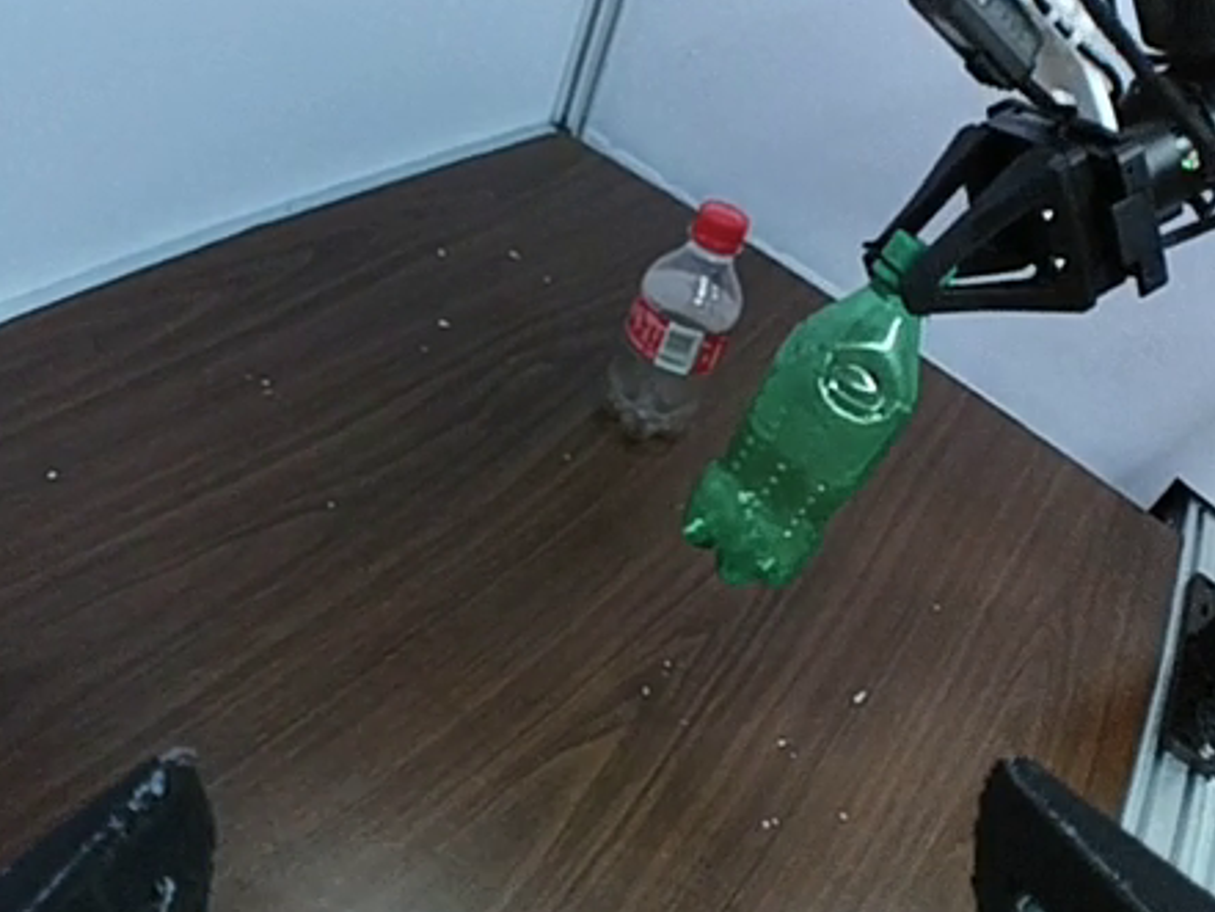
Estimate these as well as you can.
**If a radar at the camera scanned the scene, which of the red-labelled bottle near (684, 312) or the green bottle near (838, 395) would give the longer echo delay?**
The red-labelled bottle

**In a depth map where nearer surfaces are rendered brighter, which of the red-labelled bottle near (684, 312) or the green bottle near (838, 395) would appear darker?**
The red-labelled bottle

